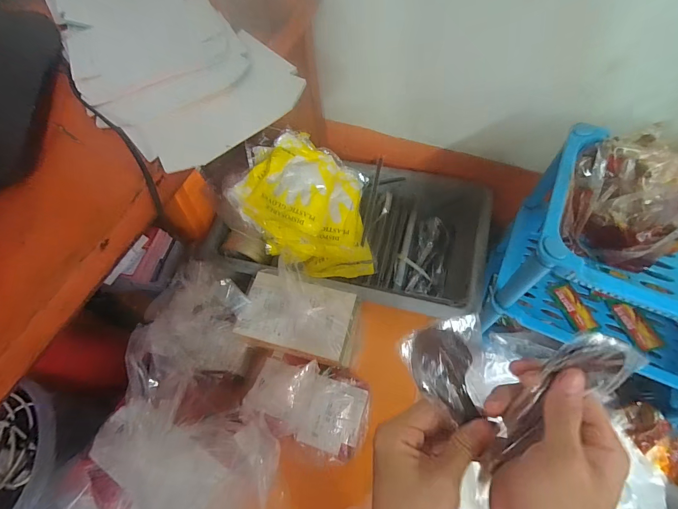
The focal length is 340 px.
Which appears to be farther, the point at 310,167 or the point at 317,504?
the point at 310,167

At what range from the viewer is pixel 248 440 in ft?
1.019

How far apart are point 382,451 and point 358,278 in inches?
14.56

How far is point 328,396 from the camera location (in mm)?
523

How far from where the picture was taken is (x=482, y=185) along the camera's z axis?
62.1 cm

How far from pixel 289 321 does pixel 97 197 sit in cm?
30.2

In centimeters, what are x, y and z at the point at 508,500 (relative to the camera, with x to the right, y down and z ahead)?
(11.4, 16.6, 23.1)

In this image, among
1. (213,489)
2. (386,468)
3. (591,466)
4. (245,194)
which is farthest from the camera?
(245,194)

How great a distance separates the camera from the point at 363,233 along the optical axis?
64.5 centimetres

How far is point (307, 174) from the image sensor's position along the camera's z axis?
2.159 feet

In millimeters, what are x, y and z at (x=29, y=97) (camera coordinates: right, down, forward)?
(-322, -164, 355)

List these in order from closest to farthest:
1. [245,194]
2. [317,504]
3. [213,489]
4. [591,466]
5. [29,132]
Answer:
[591,466]
[29,132]
[213,489]
[317,504]
[245,194]

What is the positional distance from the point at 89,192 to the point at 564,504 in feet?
1.452

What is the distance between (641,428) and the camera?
1.569 ft

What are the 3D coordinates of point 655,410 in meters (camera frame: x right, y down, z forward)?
(0.440, 0.217, 0.475)

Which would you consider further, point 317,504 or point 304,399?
point 304,399

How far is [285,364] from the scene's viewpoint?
1.788 feet

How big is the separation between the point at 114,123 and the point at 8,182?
0.109m

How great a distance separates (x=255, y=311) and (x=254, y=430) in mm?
246

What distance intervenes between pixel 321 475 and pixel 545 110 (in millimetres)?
604

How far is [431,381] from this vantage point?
265 mm

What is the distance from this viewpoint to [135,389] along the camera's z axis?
1.277ft

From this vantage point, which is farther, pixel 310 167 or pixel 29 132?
pixel 310 167
